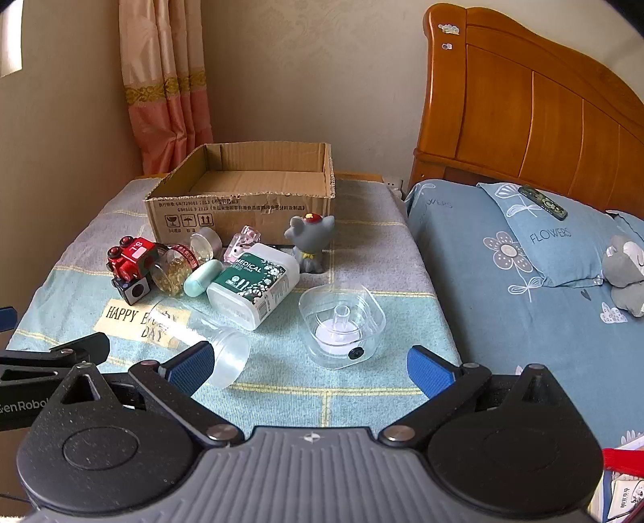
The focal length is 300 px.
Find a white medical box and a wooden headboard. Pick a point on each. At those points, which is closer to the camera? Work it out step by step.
White medical box: pixel (256, 288), depth ≈ 28.6 cm
Wooden headboard: pixel (543, 117), depth ≈ 65.9 cm
Depths: 28.6 < 65.9
Answer: white medical box
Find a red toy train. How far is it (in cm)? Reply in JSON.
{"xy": [131, 262], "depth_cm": 29.2}
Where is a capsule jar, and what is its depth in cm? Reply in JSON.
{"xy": [177, 268], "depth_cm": 31.6}
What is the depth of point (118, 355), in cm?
25.9
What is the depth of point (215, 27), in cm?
74.4
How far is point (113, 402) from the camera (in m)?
0.059
